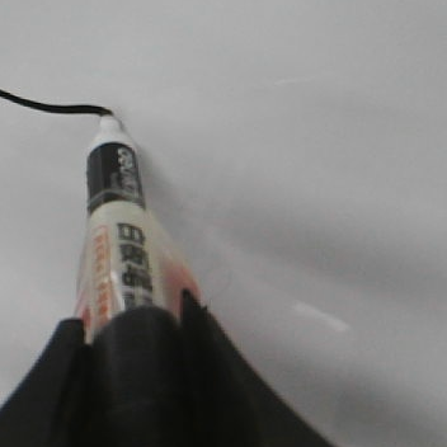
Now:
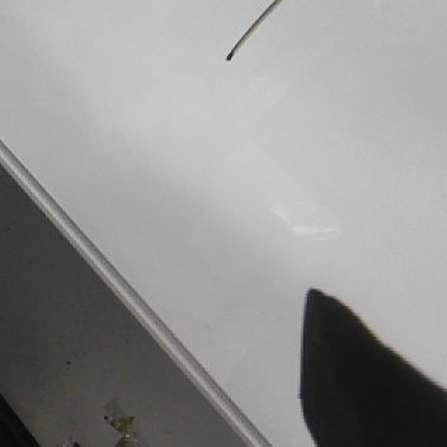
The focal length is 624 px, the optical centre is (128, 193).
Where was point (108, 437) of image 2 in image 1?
out of view
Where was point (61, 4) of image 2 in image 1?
out of view
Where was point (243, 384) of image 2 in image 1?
out of view
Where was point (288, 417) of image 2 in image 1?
out of view
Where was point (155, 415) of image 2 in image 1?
out of view
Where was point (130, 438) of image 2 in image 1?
out of view
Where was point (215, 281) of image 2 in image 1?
out of view
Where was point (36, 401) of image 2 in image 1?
out of view
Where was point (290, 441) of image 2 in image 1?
out of view
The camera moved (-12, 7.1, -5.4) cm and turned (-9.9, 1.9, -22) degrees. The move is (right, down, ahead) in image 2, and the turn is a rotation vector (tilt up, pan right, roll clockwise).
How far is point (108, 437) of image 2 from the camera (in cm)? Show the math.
In image 1: out of view, so can't triangulate
Estimated depth ≈ 105.6 cm
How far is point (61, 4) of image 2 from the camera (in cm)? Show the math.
In image 1: out of view, so can't triangulate
Estimated depth ≈ 39.5 cm
